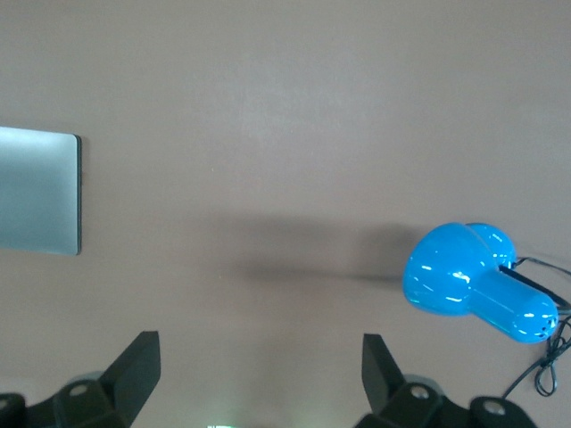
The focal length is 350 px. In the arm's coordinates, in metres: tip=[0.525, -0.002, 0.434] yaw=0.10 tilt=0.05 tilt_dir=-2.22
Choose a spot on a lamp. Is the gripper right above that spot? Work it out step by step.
Lamp: pixel (477, 281)
Spot straight below the gripper: (287, 211)
Gap right in the picture ~ 0.205 m
Gap up in the picture ~ -0.042 m
Picture right, in the arm's axes = (cos(yaw), sin(yaw)) = (cos(0.10), sin(0.10)) = (0.995, 0.100)
Picture up, in the arm's axes = (-sin(yaw), cos(yaw)) = (-0.100, 0.995)
Move = gap right * picture right + gap up * picture up = 0.205 * (0.995, 0.100) + (-0.042) * (-0.100, 0.995) = (0.208, -0.021) m
Goal = tip + move = (0.525, -0.002) + (0.208, -0.021) = (0.733, -0.023) m
Distance to move = sqrt(0.208**2 + (-0.021)**2) = 0.209 m
Lined up (within 0.02 m)? 0.209 >= 0.02, so no
